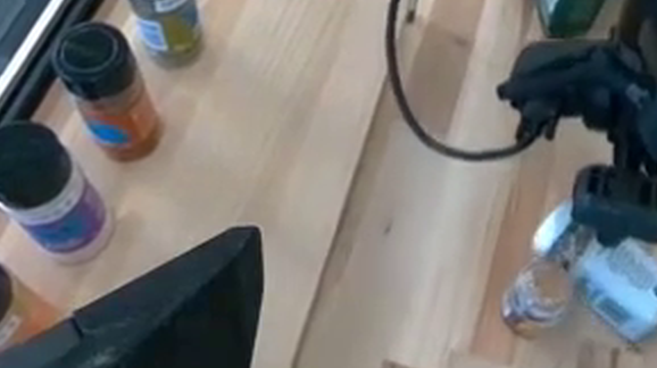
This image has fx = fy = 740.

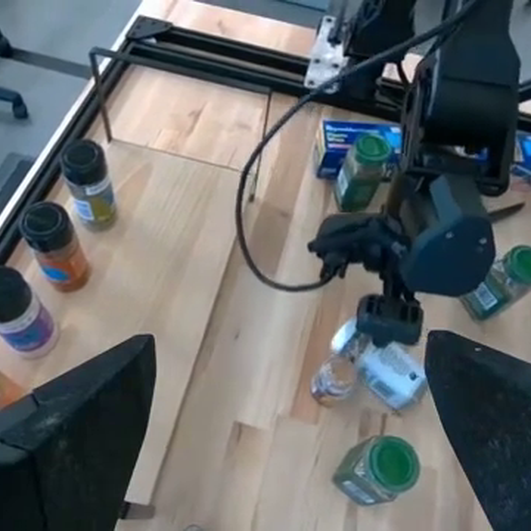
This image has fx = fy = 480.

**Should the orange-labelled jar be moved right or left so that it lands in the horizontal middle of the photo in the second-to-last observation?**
right

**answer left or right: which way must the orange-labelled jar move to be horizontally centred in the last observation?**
right

